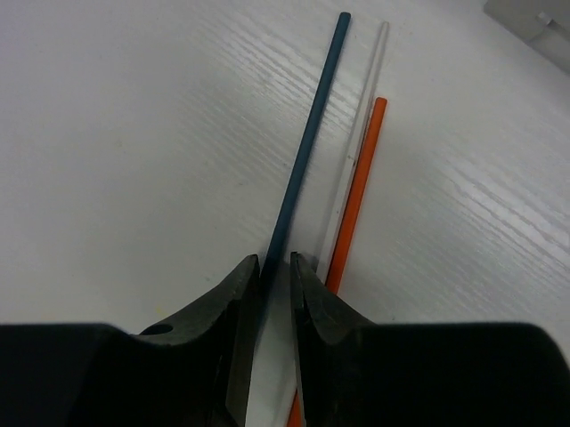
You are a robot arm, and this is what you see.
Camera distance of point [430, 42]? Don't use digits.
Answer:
Thirteen centimetres.
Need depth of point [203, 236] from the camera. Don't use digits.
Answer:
Sixteen centimetres.
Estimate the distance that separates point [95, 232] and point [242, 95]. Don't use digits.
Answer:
Ten centimetres.
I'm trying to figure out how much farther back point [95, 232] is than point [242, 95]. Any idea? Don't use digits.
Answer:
Three centimetres.
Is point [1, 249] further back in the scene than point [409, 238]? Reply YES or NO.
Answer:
YES.
